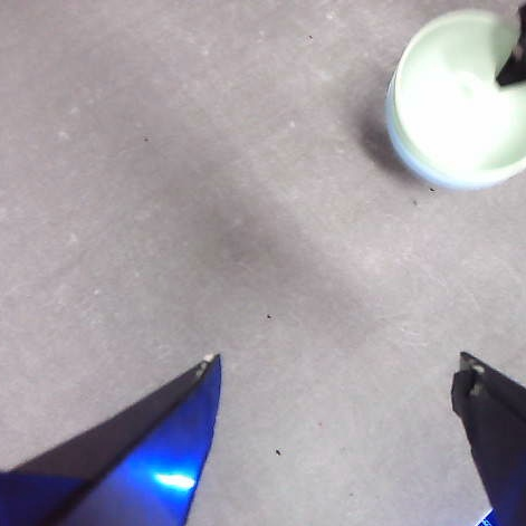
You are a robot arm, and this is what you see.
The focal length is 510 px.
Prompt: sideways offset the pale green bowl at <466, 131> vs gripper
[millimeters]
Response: right 121 mm

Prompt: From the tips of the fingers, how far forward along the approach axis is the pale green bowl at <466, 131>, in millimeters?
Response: approximately 399 mm

